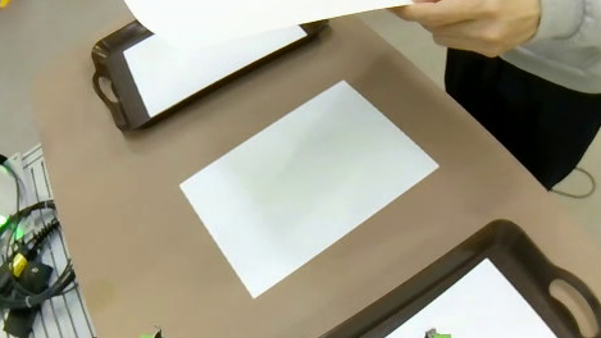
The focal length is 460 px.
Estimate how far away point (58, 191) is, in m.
0.688
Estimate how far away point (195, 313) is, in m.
0.553
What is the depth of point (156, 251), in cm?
60.4
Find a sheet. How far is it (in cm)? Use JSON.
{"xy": [304, 181], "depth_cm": 61.9}
